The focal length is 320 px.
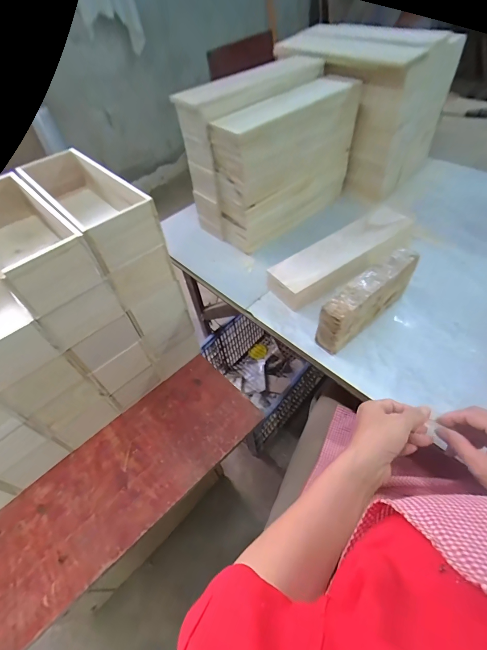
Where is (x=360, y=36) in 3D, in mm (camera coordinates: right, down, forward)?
(245, -602, 659)

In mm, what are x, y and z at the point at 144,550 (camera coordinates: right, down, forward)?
(-291, 662, 926)

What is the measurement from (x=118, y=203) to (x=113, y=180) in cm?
7.3

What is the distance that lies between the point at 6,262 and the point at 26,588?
600mm

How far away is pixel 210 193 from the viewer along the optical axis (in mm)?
700

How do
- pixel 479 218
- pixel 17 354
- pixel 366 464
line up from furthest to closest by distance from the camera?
pixel 479 218, pixel 17 354, pixel 366 464

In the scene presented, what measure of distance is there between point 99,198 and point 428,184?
0.913m

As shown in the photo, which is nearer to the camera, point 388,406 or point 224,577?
point 224,577

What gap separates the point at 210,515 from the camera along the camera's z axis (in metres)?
1.009

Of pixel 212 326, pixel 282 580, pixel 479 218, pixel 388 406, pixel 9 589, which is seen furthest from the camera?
pixel 212 326

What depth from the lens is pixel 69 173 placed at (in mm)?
723

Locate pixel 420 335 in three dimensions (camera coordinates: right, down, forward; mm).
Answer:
(311, 18, 554)

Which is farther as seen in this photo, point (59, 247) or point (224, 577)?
point (59, 247)

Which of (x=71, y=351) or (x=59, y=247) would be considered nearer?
(x=59, y=247)

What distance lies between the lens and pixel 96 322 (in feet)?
1.929

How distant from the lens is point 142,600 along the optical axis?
892mm

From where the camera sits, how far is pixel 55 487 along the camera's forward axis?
68.1cm

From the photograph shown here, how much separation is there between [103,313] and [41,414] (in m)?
0.236

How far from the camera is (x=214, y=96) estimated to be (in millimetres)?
934

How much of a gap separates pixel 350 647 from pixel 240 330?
112.0cm

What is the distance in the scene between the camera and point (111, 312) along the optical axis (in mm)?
602

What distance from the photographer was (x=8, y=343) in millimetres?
492

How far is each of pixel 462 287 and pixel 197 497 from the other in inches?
37.22
